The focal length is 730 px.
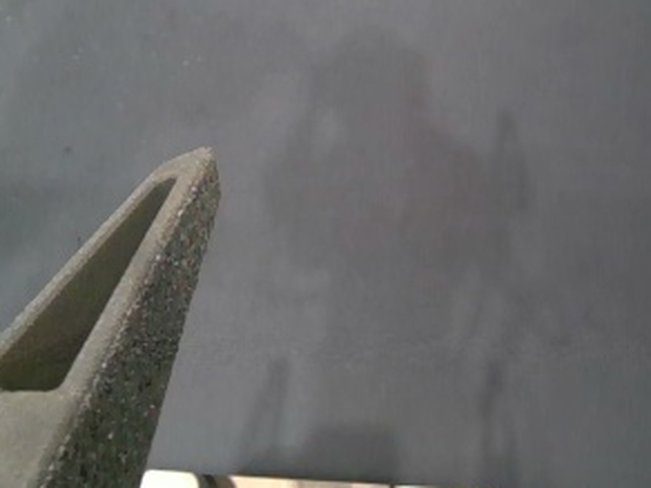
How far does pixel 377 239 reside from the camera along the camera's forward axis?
356 millimetres

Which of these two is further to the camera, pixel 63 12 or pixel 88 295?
pixel 63 12

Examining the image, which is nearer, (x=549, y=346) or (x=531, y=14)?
(x=549, y=346)

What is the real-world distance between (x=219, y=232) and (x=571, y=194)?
17.8 centimetres

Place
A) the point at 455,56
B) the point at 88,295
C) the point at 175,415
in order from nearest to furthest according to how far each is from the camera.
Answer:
the point at 88,295 < the point at 175,415 < the point at 455,56

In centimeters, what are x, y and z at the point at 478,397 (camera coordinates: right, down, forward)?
(7.3, 7.3, 34.2)

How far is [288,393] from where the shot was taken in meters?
0.342

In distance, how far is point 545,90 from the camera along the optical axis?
0.371m

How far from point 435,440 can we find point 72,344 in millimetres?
271

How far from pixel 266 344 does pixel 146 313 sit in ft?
0.828

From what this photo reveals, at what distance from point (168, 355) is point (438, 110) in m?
0.286

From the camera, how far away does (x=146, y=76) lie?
0.372 metres

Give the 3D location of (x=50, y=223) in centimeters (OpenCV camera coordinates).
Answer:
(-12.7, -1.0, 35.8)

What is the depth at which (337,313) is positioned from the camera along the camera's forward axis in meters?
0.349

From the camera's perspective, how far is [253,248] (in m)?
0.355

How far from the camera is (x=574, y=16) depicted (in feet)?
1.244

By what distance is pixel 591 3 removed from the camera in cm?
38.1

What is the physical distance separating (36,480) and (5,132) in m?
0.327

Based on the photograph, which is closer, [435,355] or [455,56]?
[435,355]

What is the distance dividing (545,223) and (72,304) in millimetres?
300

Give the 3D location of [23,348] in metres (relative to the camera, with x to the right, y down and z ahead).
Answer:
(-0.034, 0.012, 0.088)

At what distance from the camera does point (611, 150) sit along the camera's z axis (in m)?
0.365

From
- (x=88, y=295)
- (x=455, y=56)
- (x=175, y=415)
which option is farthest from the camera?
(x=455, y=56)
